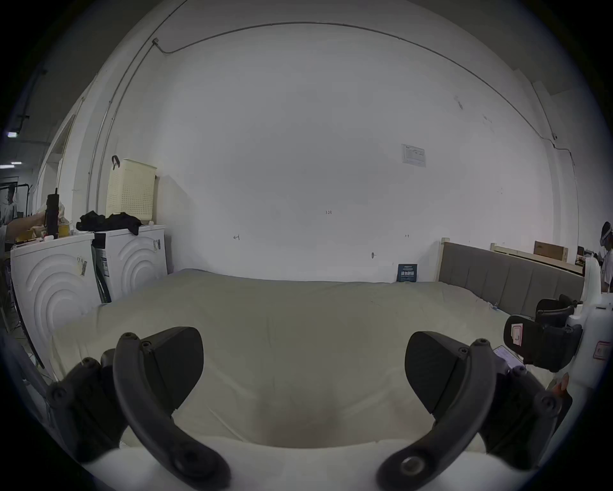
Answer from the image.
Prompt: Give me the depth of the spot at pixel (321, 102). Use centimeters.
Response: approximately 108.9 cm

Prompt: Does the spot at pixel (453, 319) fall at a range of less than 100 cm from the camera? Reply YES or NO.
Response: YES

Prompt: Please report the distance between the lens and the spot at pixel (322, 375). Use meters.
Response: approximately 0.393 m

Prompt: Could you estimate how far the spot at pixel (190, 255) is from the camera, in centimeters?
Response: approximately 124.1 cm

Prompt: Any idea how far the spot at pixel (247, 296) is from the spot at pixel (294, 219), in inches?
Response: approximately 23.4 in

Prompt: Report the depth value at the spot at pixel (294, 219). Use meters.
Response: approximately 1.204 m

